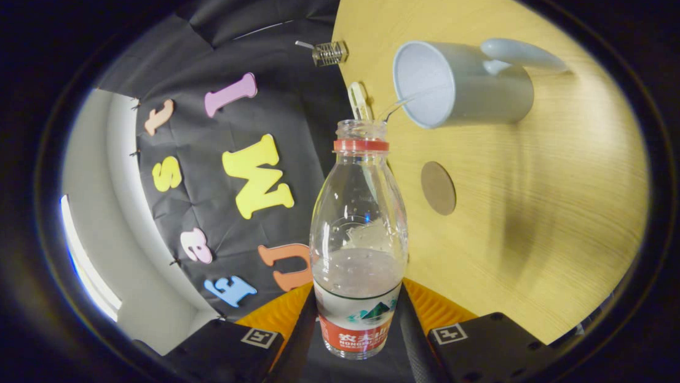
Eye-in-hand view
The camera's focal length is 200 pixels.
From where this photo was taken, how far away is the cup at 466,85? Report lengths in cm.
The estimated depth of the cup at 466,85 from the camera is 8.9 centimeters.
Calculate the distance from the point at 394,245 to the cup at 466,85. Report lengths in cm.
Measured point to point, the point at 394,245 and the cup at 466,85 are 12.0 centimeters apart.
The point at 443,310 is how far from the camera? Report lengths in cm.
The depth of the point at 443,310 is 8.1 centimeters.
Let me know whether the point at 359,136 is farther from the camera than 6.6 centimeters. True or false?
True.
